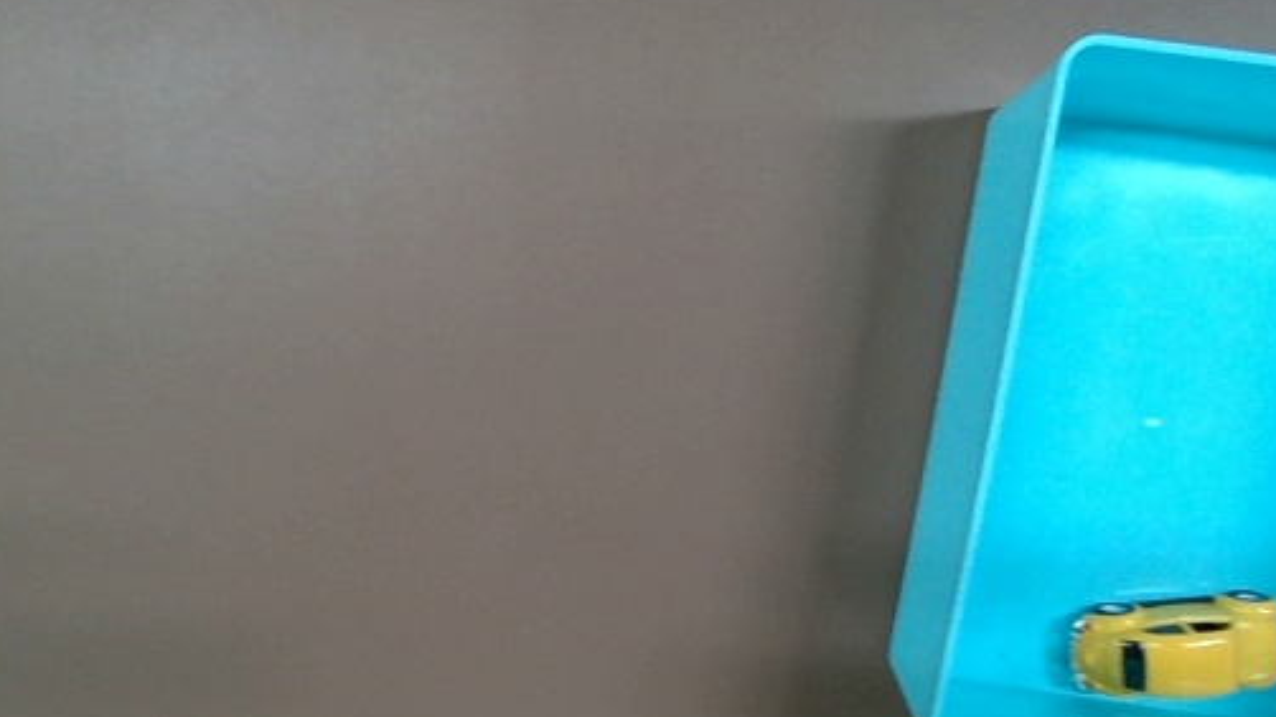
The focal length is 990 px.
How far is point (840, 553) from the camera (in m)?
0.52
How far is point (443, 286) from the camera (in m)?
0.51
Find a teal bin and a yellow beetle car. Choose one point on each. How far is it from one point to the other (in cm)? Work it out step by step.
Teal bin: at (1152, 433), depth ≈ 50.1 cm
Yellow beetle car: at (1193, 644), depth ≈ 49.2 cm
Gap across the image ≈ 10.8 cm
Depth gap = 50.1 - 49.2 = 0.9 cm
Straight-line distance = √(gap across the image² + depth gap²) = √(10.8² + 0.9²) = 10.8 cm
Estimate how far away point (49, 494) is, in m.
0.54
